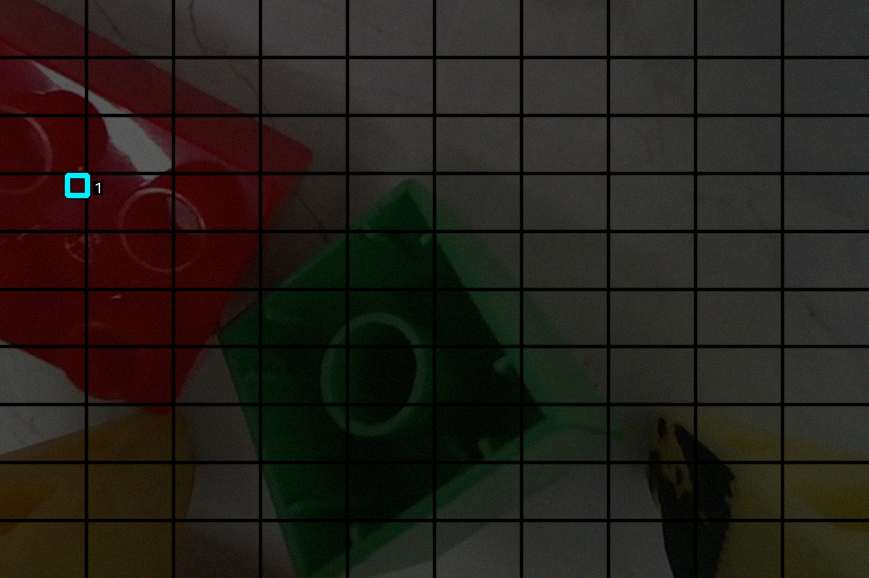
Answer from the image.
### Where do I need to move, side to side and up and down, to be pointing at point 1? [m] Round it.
Left by 0.04m and up by 0.04m

